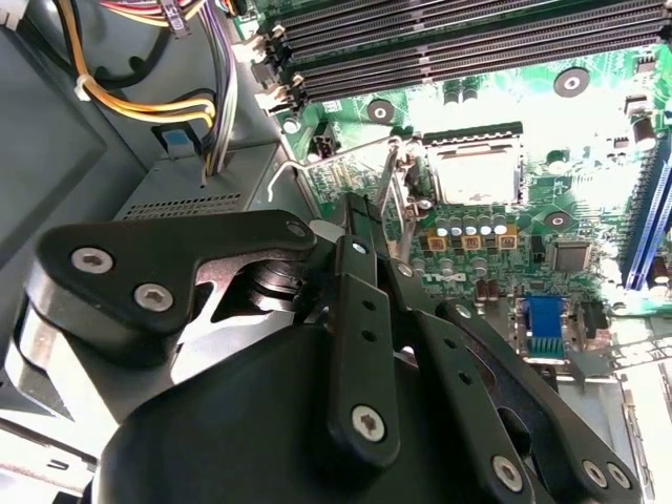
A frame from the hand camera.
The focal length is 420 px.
[request] What's the depth to the motherboard at x=588, y=138, in m? Answer in JSON.
[reply] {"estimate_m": 0.174}
[request] If you stretched a string from point x=264, y=390 straight to point x=642, y=328, how long would it be, in m? Answer in JSON.
[reply] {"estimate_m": 0.272}
[request] How far back from the lens is point x=264, y=390, in m? Answer in JSON.
[reply] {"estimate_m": 0.070}
[request] which one is more distant point x=316, y=290 or point x=447, y=132
Answer in JSON.
[reply] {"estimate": "point x=447, y=132"}
[request] How far off is point x=642, y=328 from whoever took this picture, in m? Answer in JSON.
[reply] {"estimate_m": 0.252}
[request] How far is point x=612, y=287 from where the picture was taken, in m? Answer in JSON.
[reply] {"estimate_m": 0.240}
